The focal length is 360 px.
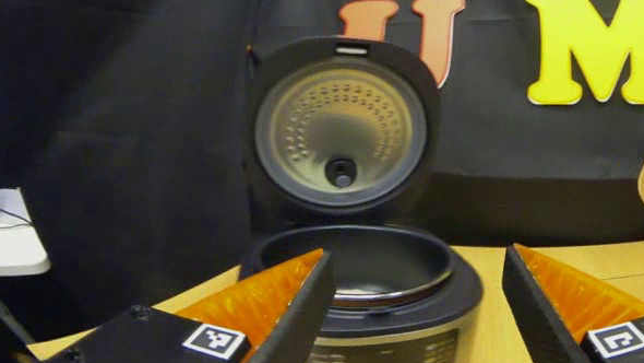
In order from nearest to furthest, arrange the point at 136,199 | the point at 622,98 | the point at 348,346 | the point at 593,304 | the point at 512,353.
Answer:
the point at 593,304 → the point at 348,346 → the point at 512,353 → the point at 622,98 → the point at 136,199

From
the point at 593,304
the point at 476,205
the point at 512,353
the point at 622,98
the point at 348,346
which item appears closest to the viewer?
the point at 593,304

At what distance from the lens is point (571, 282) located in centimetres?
9.7

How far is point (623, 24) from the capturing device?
1.344ft

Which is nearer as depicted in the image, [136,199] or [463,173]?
[463,173]

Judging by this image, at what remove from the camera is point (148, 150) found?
2.700 feet

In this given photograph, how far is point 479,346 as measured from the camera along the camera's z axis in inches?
13.91

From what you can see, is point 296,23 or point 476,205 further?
point 296,23

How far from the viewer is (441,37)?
67.4cm

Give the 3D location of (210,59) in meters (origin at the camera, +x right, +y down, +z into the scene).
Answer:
(-0.325, -0.347, 0.865)

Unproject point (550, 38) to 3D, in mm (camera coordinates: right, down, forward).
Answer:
(443, -311, 517)

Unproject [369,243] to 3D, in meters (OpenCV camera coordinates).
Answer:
(0.054, 0.087, 0.421)

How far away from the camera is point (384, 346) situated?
226 mm

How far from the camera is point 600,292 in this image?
8.5 cm

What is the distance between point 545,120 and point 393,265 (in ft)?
1.488

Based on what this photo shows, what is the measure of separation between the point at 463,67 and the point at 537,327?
2.276ft

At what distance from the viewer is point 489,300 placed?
466mm

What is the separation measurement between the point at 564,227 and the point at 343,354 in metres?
0.617

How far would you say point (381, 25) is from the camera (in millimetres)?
755

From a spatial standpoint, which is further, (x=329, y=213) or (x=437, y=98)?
(x=329, y=213)

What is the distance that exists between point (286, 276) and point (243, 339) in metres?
0.054

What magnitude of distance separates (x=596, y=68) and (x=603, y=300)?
64.9cm

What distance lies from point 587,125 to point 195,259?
1.035 m
